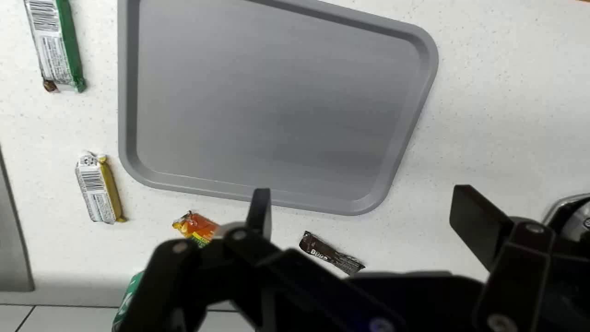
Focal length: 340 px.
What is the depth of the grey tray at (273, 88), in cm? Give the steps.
True span ≈ 41.5 cm
Opposite edges: (119, 77), (417, 119)
Apparent span = sqrt((417 - 119)^2 + (119 - 77)^2) = 301 px
Distance from the camera = focal length * true span / apparent span = 340 * 41.5 / 301 = 46.9 cm
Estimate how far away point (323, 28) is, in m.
0.440
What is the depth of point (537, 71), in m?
0.494
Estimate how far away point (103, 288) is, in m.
0.612
